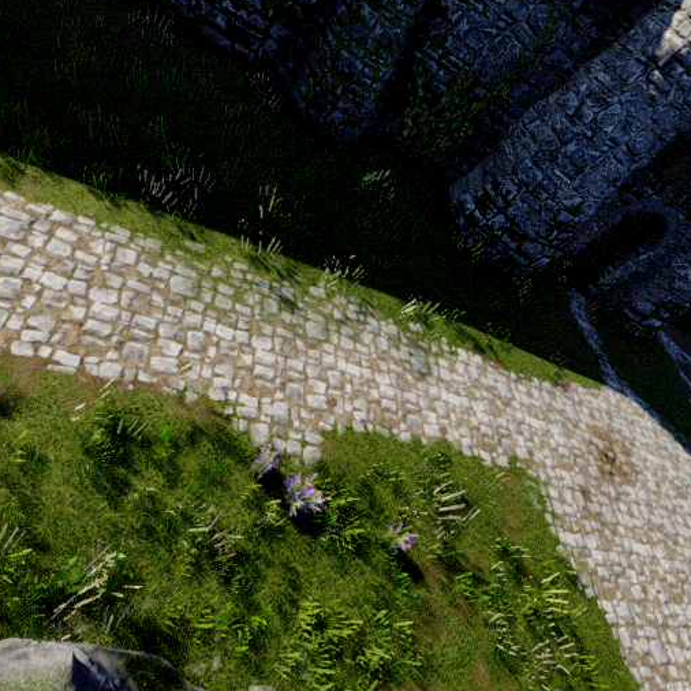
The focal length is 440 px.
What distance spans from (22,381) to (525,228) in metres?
14.3

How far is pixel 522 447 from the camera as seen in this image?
424 inches

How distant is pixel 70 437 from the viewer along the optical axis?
18.4ft

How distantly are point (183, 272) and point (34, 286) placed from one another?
2.36m

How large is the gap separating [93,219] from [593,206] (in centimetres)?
1432

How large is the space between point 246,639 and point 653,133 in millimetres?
15335

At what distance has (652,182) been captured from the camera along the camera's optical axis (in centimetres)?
1315

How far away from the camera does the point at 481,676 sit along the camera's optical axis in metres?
7.21

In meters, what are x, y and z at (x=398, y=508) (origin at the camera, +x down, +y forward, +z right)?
(2.91, 7.95, 0.93)

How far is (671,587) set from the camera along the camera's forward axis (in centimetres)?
1108

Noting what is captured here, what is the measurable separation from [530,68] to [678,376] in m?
14.9

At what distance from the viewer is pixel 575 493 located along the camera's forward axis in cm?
1095

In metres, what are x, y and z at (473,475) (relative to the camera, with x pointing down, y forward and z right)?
(2.73, 9.34, 2.67)

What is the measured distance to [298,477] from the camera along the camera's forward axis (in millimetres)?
7218

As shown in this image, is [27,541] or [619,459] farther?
[619,459]

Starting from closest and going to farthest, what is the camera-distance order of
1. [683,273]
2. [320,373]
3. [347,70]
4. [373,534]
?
[373,534] < [320,373] < [347,70] < [683,273]

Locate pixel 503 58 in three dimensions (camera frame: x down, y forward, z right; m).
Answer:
(-9.34, 14.00, 5.11)

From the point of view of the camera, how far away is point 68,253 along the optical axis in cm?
708

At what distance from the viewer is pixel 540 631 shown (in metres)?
8.28

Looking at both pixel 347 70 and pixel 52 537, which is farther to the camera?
pixel 347 70

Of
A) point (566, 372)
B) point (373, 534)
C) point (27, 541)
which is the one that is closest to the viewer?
point (27, 541)

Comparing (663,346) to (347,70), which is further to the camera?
(663,346)

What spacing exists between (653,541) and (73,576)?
1316cm
